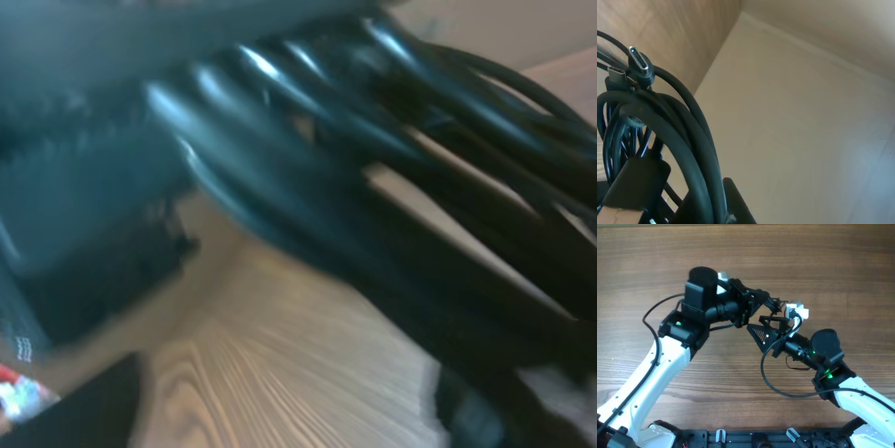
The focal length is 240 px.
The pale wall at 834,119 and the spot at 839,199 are 26 cm apart.
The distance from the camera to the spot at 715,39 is 78 cm.
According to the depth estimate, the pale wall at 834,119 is 85 cm from the camera.
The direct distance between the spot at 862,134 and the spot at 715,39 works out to 57 cm.
